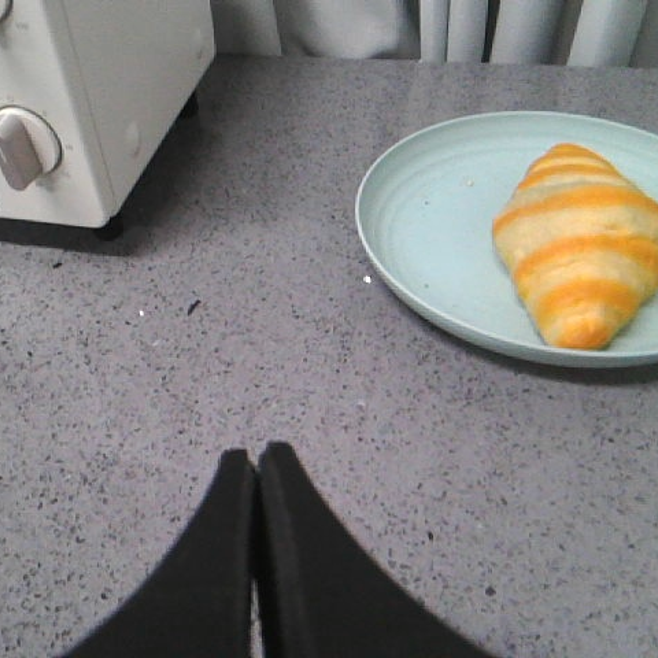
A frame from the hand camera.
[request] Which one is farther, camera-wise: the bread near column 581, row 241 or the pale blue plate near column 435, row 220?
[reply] The pale blue plate.
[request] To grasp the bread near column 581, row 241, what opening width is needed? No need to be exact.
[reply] Approximately 79 mm.
